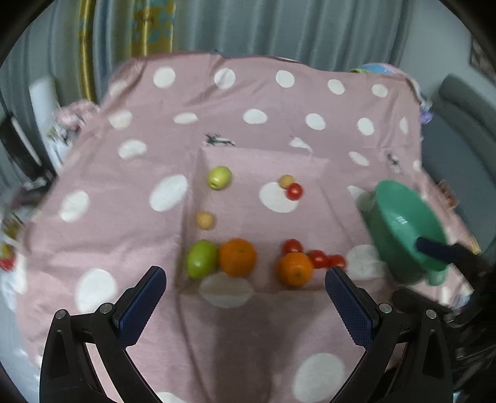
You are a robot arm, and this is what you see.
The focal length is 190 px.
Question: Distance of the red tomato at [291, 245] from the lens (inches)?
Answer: Approximately 9.5 in

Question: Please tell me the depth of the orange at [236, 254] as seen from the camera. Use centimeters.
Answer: Approximately 20.6 cm

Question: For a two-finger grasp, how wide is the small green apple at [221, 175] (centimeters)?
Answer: Approximately 3.9 cm

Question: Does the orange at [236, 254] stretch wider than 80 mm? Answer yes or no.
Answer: No

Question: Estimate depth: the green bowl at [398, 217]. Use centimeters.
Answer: Approximately 31.7 cm

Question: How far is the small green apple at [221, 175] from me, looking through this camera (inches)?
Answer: Approximately 12.0 in

